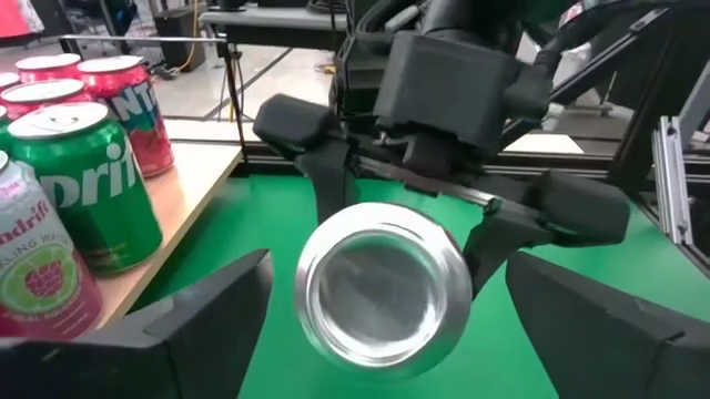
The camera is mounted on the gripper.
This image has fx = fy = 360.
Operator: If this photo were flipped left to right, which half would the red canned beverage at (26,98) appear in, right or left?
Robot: right
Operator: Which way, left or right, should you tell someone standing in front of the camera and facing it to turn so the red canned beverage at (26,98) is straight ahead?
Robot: right
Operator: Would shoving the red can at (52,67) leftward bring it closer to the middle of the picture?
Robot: no
